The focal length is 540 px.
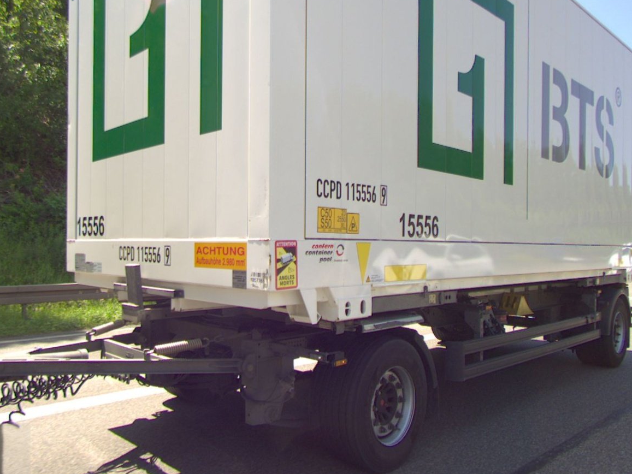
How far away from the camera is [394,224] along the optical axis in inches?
145

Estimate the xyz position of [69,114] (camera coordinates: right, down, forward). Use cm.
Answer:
(-93, -45, 196)

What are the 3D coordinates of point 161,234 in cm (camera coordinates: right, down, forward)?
(-117, -2, 402)

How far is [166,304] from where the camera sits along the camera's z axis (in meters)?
3.76

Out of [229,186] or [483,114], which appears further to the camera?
[483,114]

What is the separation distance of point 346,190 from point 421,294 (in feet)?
3.71

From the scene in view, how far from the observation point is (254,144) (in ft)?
10.8

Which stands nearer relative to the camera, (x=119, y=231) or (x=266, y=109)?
(x=266, y=109)

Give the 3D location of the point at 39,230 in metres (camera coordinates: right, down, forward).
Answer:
(-1.02, -0.02, 1.88)

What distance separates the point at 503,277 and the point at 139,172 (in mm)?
3211

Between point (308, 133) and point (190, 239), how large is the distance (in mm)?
1245

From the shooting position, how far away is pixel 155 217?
4.09 metres

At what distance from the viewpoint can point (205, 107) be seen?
3631 mm

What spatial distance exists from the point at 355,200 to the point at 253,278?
77 cm

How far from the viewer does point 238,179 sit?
11.2 feet

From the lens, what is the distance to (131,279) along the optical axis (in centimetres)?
441

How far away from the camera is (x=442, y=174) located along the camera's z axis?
4.10m

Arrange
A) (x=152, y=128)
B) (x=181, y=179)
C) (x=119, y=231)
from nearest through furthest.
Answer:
(x=181, y=179), (x=152, y=128), (x=119, y=231)

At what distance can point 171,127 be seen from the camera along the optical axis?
3934 mm

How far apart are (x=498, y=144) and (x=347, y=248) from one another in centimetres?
212

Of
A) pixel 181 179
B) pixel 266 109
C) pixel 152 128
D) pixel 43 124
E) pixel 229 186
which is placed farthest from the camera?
pixel 152 128

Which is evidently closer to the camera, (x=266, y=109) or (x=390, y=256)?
(x=266, y=109)

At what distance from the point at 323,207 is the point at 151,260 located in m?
1.70
